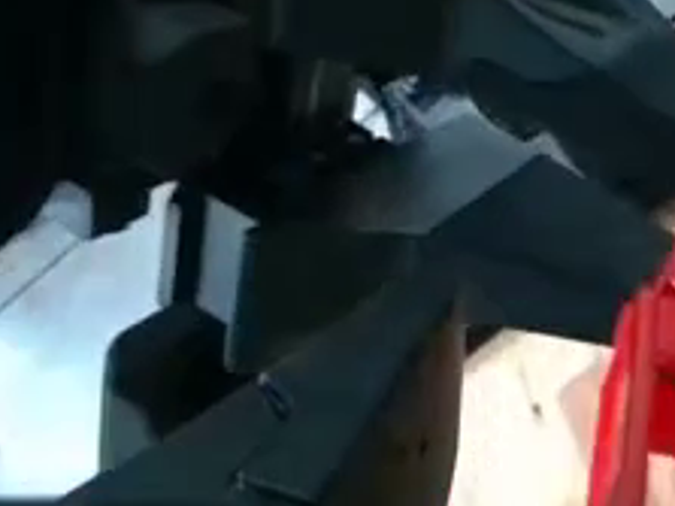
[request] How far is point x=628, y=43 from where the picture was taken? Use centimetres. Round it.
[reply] That's 12 cm.
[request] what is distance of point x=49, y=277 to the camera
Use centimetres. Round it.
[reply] 523 cm, roughly.
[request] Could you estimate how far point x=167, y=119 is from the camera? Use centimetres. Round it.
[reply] I'd estimate 15 cm.
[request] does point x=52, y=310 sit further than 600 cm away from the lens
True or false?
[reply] false
